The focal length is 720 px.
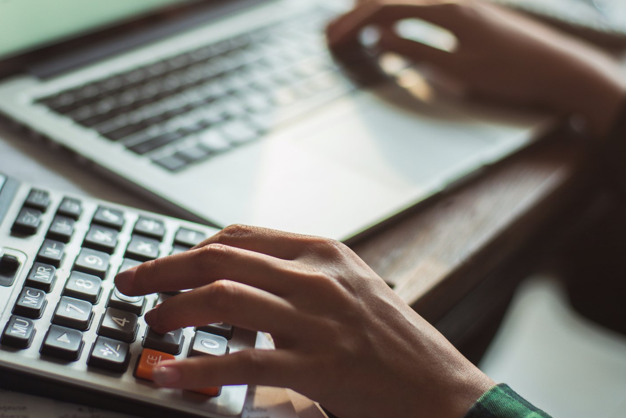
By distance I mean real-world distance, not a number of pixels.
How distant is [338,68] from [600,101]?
0.80ft

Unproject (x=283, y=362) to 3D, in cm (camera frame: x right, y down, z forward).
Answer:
(-2, 8, 37)

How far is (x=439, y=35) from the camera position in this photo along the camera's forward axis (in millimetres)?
795

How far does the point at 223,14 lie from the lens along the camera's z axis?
721mm

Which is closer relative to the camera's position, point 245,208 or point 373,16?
point 245,208

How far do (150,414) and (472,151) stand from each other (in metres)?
0.37

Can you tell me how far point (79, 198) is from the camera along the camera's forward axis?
17.4 inches

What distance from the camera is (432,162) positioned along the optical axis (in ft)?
1.94

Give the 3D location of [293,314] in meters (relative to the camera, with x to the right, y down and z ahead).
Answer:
(-0.01, 0.05, 0.38)

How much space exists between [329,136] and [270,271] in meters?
0.22

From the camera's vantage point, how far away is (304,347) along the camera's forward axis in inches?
15.0

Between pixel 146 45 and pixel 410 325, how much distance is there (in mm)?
377

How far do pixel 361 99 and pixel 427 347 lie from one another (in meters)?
0.29

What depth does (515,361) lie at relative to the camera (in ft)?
5.01

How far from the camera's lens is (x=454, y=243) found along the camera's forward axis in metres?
0.54

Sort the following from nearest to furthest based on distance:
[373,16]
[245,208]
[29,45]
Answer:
1. [245,208]
2. [29,45]
3. [373,16]

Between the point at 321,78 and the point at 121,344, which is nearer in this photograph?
the point at 121,344

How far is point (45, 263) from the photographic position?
39 cm

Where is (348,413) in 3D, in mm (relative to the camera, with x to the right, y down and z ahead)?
(18, 108, 393)

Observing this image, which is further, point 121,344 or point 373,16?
point 373,16

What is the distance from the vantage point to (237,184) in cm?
51

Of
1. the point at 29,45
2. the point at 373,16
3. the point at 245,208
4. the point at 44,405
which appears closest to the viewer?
the point at 44,405

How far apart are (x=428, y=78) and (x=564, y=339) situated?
107cm
